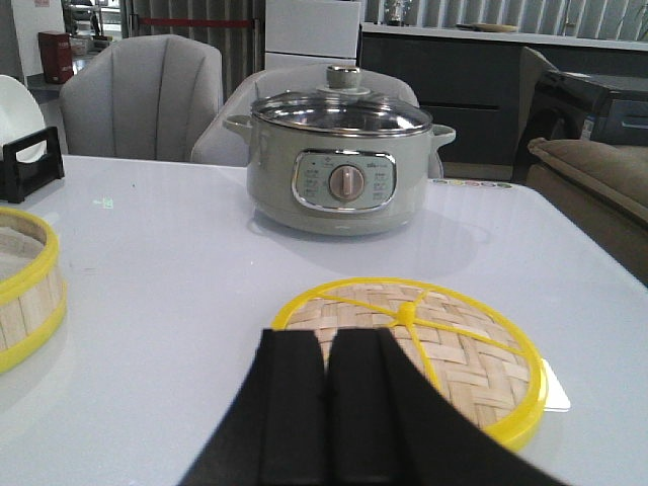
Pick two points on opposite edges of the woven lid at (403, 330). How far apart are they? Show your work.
True size ≈ 20.9 cm
Opposite edges: (316, 288), (545, 399)
Size in the image = √((545 − 316)² + (399 − 288)²) = 254 px
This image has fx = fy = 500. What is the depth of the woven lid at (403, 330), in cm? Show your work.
Distance from the camera = focal length × true size / size in the image = 500 × 20.9 / 254 = 41.1 cm
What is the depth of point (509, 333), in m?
0.424
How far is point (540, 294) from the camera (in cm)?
53.5
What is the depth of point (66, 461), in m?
0.306
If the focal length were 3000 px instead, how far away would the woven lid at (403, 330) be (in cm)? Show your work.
Distance from the camera = focal length × true size / size in the image = 3000 × 20.9 / 254 = 246.9 cm
